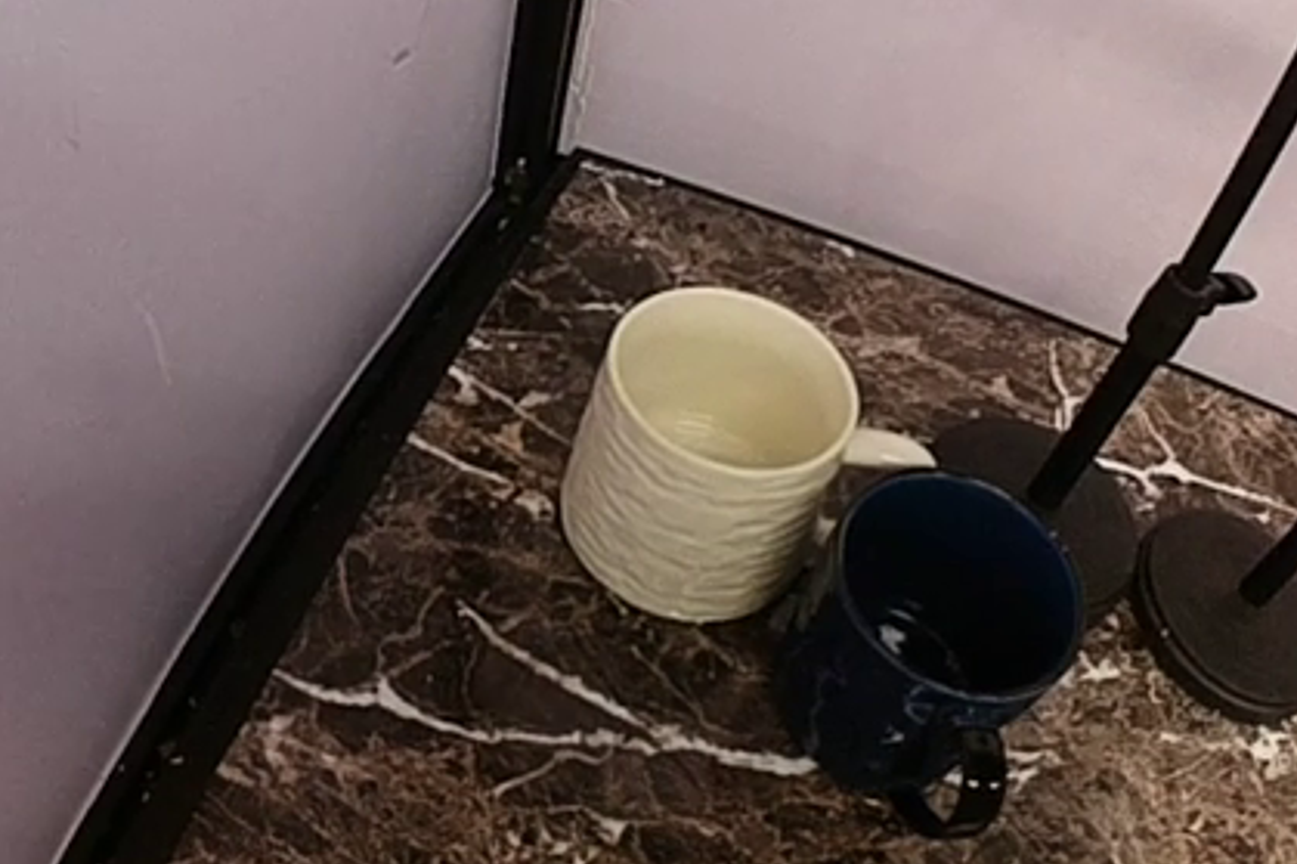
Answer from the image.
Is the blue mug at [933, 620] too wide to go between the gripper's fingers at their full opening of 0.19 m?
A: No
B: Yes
A

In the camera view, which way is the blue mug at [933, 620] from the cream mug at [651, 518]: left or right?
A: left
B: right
B

